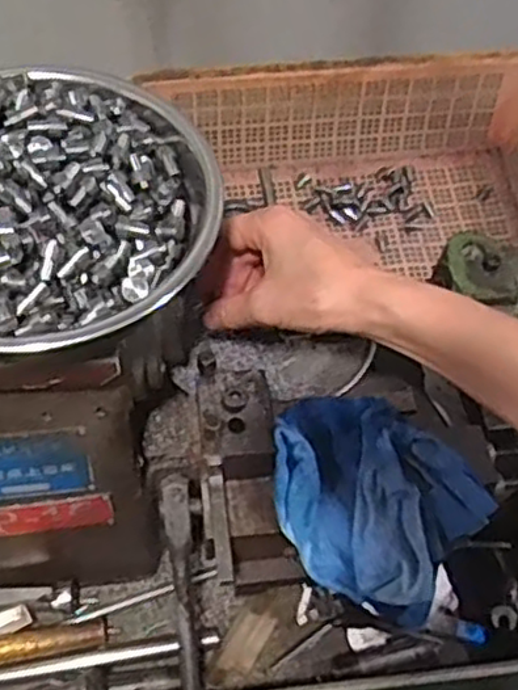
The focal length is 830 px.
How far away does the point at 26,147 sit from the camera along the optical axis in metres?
0.388

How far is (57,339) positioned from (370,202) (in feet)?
1.649

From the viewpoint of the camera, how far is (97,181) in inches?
15.28

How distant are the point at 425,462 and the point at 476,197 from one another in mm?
439

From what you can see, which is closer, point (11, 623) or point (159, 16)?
point (11, 623)

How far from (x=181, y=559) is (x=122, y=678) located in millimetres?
122

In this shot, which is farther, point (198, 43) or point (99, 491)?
point (198, 43)

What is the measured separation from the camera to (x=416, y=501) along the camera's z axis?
1.434 ft

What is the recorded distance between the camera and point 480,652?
0.610 meters

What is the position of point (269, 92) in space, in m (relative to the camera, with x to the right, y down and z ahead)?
(0.010, -0.228, 0.754)

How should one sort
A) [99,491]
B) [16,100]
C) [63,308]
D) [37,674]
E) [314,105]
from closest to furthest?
[63,308]
[16,100]
[99,491]
[37,674]
[314,105]

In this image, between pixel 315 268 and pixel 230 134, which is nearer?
pixel 315 268

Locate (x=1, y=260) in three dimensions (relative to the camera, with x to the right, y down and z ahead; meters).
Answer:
(-0.107, -0.035, 0.349)

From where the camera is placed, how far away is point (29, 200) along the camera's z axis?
0.377 meters

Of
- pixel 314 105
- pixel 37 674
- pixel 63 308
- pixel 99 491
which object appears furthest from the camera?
pixel 314 105

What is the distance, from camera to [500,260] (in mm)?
490

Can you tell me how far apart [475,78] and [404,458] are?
0.466 m

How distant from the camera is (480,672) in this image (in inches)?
22.94

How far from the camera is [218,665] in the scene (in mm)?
597

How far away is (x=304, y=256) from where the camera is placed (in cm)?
43.5

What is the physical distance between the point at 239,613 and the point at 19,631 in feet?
0.518

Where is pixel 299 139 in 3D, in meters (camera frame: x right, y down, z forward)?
(0.039, -0.197, 0.799)

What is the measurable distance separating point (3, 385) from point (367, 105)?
0.502 meters
